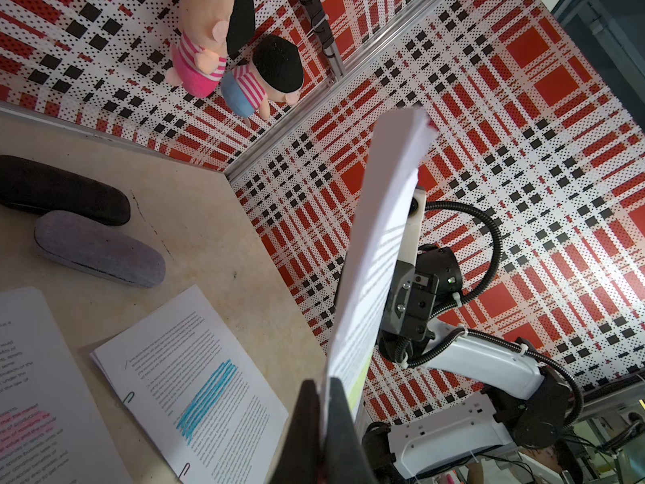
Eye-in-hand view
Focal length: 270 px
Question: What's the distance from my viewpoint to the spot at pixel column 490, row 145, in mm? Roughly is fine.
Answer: Approximately 713 mm

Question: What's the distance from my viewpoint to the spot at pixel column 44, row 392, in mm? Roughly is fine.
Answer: Approximately 269 mm

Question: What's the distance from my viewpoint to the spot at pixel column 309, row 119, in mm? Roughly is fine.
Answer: Approximately 850 mm

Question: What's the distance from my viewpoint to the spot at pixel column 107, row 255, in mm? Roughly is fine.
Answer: Approximately 358 mm

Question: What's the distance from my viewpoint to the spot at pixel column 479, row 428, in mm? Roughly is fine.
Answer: Approximately 439 mm

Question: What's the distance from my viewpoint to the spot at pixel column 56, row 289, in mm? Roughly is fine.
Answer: Approximately 320 mm

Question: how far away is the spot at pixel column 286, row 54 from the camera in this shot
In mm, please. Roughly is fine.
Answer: Approximately 535 mm

